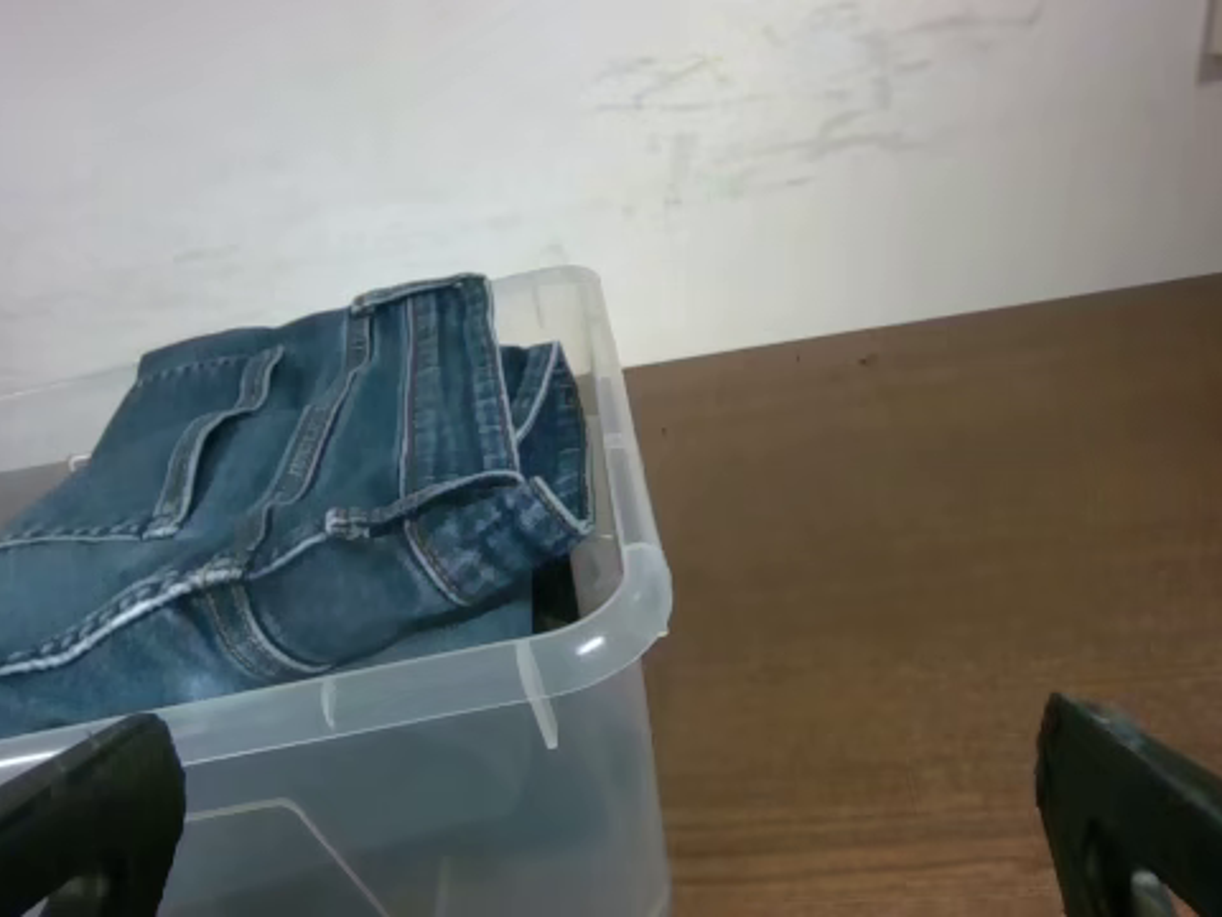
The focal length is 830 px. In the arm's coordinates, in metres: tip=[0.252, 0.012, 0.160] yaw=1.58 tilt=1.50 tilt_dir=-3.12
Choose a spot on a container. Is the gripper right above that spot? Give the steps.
Container: pixel (423, 785)
Spot straight below the gripper: below the image
Gap right in the image ~ -0.061 m
Gap up in the image ~ 0.085 m
Image right, in the arm's axes = (cos(yaw), sin(yaw)) = (cos(1.58), sin(1.58)) = (-0.009, 1.000)
Image up, in the arm's axes = (-sin(yaw), cos(yaw)) = (-1.000, -0.009)
Move = gap right * image right + gap up * image up = -0.061 * (-0.009, 1.000) + 0.085 * (-1.000, -0.009) = (-0.084, -0.062) m
Goal = tip + move = (0.252, 0.012) + (-0.084, -0.062) = (0.168, -0.050) m
Distance to move = sqrt((-0.084)**2 + (-0.062)**2) = 0.104 m
Lined up (within 0.02 m)? 0.104 >= 0.02, so no
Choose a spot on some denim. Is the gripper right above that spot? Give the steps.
Denim: pixel (316, 508)
Spot straight below the gripper: below the image
Gap right in the image ~ -0.090 m
Gap up in the image ~ 0.148 m
Image right, in the arm's axes = (cos(yaw), sin(yaw)) = (cos(1.58), sin(1.58)) = (-0.009, 1.000)
Image up, in the arm's axes = (-sin(yaw), cos(yaw)) = (-1.000, -0.009)
Move = gap right * image right + gap up * image up = -0.090 * (-0.009, 1.000) + 0.148 * (-1.000, -0.009) = (-0.147, -0.091) m
Goal = tip + move = (0.252, 0.012) + (-0.147, -0.091) = (0.105, -0.079) m
Distance to move = sqrt((-0.147)**2 + (-0.091)**2) = 0.173 m
Lined up (within 0.02 m)? 0.173 >= 0.02, so no
